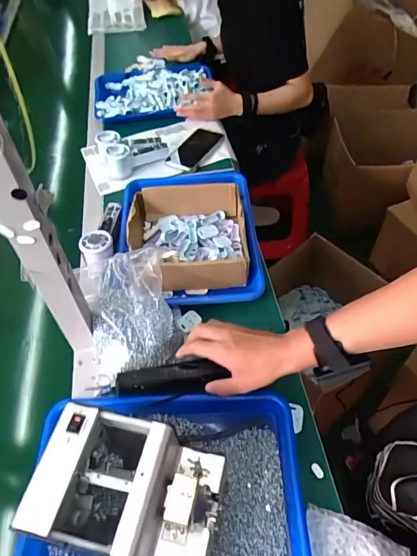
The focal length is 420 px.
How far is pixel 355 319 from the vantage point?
1.588 ft

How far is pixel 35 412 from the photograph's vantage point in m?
1.065

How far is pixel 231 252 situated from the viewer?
0.748 metres

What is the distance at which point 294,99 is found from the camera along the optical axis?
1099 millimetres

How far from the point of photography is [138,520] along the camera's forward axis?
38.4 centimetres

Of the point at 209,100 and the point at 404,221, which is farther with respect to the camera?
the point at 404,221

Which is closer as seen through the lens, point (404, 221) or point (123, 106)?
point (123, 106)

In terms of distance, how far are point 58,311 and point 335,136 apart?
1408 millimetres

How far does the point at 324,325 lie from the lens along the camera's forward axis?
497mm

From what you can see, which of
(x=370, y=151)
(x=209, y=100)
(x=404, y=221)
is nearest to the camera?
(x=209, y=100)

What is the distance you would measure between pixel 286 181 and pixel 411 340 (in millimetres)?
996

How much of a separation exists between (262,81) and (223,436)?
1477mm

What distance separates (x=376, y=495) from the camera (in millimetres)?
589

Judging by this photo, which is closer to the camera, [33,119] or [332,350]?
[332,350]

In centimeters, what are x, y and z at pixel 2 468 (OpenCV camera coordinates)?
(-47.8, 44.1, 97.3)

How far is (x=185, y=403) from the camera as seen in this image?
0.585 metres

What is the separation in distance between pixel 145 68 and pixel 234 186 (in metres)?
0.627

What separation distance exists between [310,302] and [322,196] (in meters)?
0.516

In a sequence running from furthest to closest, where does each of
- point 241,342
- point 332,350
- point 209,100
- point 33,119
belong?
point 33,119, point 209,100, point 241,342, point 332,350

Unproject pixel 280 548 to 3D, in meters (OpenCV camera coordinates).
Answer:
(0.083, 0.314, 0.487)

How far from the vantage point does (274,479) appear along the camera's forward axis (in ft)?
1.744

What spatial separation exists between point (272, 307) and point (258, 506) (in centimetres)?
29.9

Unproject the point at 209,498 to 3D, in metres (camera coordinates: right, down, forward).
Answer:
(0.001, 0.234, 0.447)
